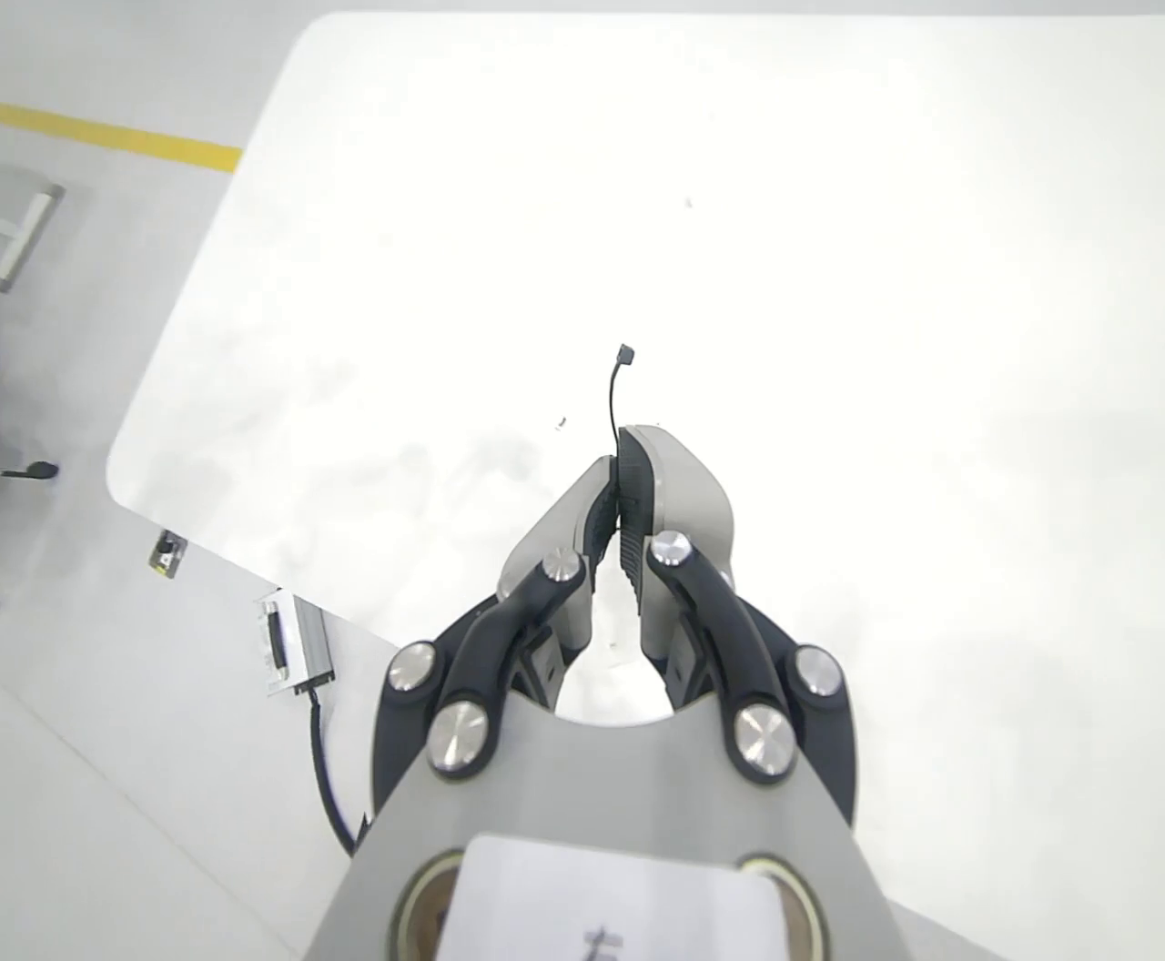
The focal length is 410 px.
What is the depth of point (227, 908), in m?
1.05
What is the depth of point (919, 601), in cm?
25.2
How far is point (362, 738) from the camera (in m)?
1.03
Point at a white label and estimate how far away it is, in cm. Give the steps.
Pixel: (523, 899)
Opposite edges: (453, 897), (779, 897)
Span in the image = 779 - 453 = 326 px
Actual span ≈ 3.7 cm
Depth = focal length * actual span / span in the image = 410 * 3.7 / 326 = 4.7 cm
